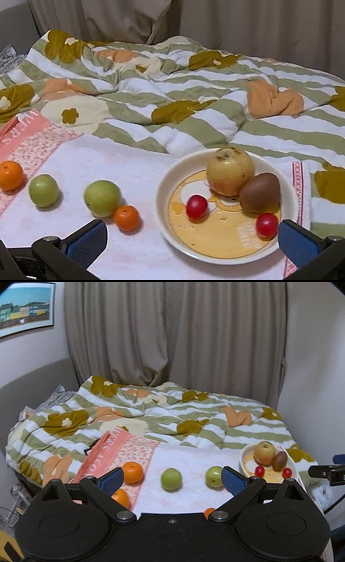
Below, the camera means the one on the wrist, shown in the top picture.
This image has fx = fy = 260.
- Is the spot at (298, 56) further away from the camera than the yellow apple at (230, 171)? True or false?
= true
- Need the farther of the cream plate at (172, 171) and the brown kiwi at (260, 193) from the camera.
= cream plate
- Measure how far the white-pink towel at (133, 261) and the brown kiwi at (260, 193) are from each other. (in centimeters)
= 19.1
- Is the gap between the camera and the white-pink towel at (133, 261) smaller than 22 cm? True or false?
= false
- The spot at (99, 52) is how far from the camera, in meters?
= 1.198
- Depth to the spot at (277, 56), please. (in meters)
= 1.337
